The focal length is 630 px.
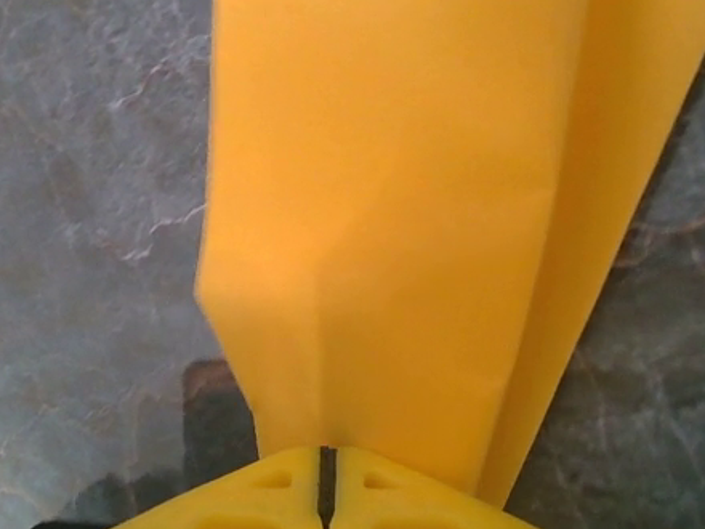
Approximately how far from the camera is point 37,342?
172 mm

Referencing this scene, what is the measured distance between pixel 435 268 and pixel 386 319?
1.0 centimetres

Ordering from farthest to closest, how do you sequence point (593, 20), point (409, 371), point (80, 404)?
point (80, 404) → point (409, 371) → point (593, 20)

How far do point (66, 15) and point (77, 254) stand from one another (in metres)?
0.054

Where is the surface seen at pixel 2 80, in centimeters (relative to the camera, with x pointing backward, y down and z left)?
(-15.1, -4.6, 8.7)

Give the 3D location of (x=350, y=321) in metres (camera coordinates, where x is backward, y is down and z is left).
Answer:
(-0.086, 0.008, 0.000)

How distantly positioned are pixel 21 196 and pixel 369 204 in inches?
4.60

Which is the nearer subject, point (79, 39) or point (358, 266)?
point (358, 266)

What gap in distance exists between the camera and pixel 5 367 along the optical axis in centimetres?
19.2

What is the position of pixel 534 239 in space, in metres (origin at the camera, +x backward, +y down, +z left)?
(-0.072, -0.003, -0.021)

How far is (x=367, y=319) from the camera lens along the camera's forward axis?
3.33 inches

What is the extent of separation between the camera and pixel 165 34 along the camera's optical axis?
0.109 meters

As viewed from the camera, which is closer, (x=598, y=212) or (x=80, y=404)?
(x=598, y=212)

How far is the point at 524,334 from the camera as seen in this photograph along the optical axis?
75 mm

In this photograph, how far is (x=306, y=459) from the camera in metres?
0.085

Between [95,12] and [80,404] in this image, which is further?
[80,404]

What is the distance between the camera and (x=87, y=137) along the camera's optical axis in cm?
13.3

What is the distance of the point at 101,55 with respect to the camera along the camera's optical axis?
0.123m

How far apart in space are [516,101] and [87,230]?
0.353ft

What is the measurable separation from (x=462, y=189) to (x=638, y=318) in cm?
2.5

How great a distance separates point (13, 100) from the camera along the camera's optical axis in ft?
0.490

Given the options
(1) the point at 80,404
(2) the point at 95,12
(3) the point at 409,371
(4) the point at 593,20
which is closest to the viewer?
(4) the point at 593,20

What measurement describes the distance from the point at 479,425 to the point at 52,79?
0.386ft
